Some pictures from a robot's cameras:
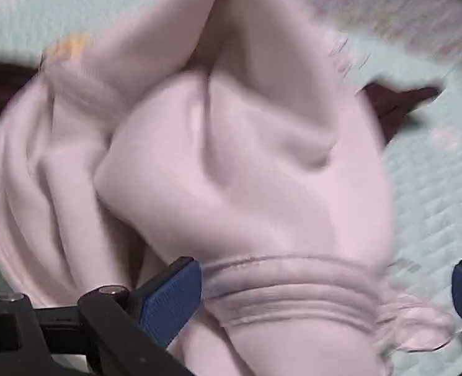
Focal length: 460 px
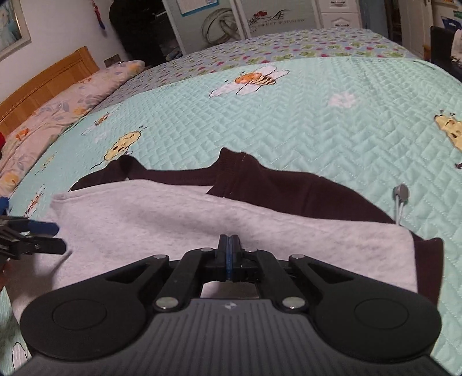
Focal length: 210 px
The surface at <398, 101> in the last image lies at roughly 9 in from the camera.
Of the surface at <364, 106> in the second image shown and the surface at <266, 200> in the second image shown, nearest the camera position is the surface at <266, 200> in the second image shown.
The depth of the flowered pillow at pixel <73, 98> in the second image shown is 39 in.
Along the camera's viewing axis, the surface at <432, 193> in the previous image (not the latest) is 15 in out.
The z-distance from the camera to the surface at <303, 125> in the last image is 10 in.
